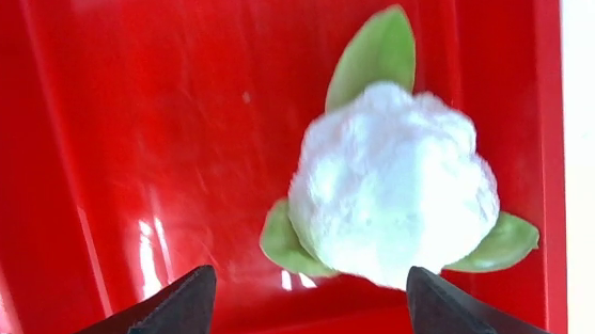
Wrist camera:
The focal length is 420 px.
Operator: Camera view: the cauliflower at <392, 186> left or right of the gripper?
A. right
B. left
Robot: A
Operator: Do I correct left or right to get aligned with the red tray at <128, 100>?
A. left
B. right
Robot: A
